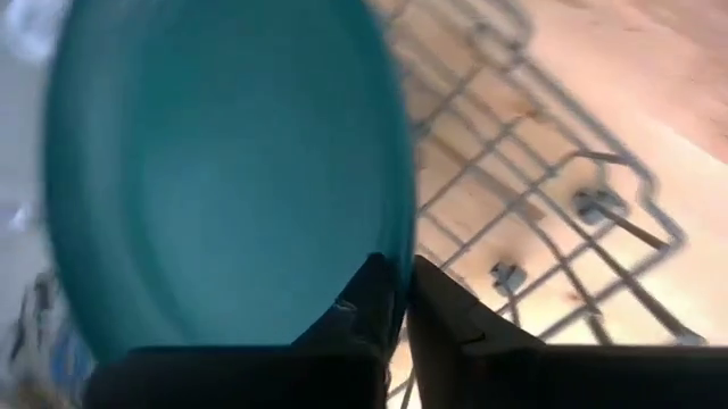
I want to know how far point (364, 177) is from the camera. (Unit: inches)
4.9 inches.
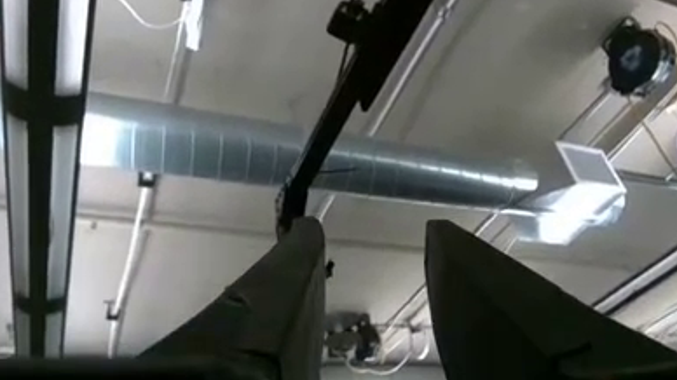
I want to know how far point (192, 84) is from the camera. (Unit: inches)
89.5 inches.
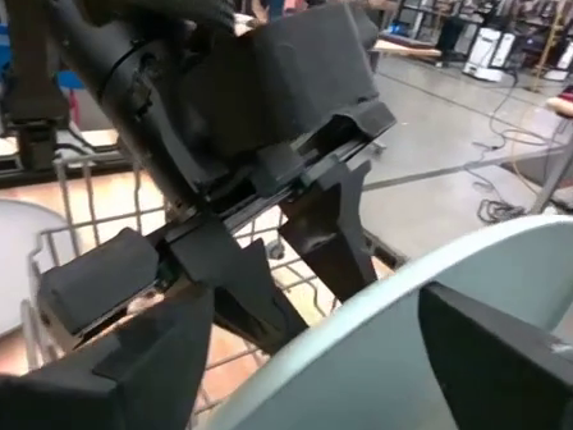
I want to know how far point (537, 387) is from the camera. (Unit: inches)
2.5 inches.
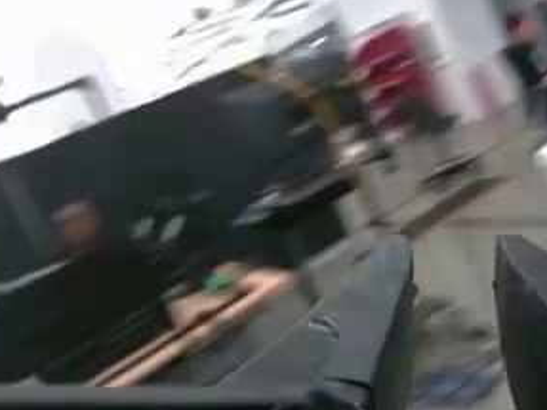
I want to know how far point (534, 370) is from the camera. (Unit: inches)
3.2 inches.
